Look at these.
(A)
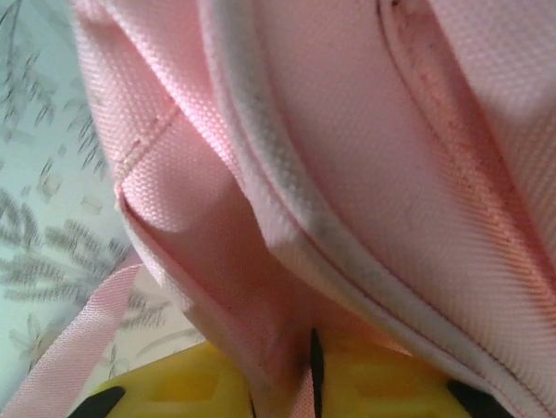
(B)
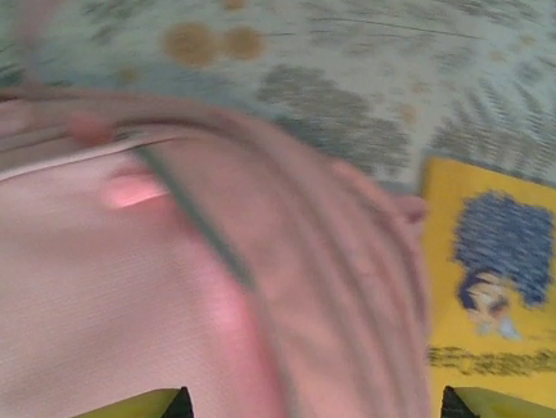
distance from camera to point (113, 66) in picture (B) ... 37.3 cm
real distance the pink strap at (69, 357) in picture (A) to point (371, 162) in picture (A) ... 15.2 cm
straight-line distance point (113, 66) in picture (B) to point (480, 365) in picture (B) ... 34.3 cm
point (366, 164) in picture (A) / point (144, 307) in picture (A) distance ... 13.3 cm
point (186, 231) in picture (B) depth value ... 26.3 cm
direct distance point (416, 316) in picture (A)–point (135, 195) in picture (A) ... 5.4 cm
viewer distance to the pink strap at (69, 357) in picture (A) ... 14.9 cm
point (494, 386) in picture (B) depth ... 34.7 cm
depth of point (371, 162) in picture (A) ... 6.1 cm
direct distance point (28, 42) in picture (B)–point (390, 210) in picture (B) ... 27.8 cm
